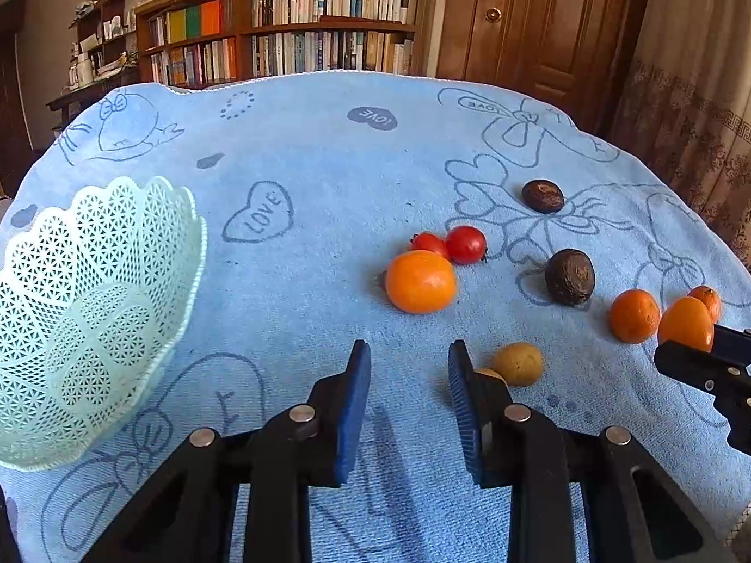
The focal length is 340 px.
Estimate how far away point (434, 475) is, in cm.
13.0
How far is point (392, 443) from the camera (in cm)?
14.0
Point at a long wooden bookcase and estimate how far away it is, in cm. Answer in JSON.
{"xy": [242, 29], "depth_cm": 108.7}
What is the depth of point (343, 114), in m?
0.406
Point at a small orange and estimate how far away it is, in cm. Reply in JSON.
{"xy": [420, 280], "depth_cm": 18.3}
